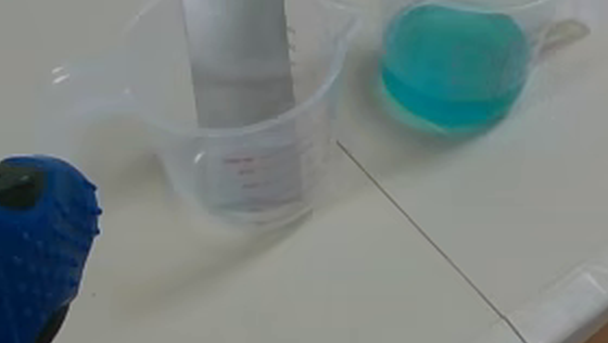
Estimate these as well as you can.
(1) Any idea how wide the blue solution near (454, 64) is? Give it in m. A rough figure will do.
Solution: Roughly 0.07 m.
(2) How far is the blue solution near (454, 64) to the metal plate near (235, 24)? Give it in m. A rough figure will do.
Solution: approx 0.11 m
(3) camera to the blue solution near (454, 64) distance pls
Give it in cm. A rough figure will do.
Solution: 41 cm or so.
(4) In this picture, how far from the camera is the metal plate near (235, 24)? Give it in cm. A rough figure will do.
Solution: The camera is 37 cm from the metal plate near (235, 24).
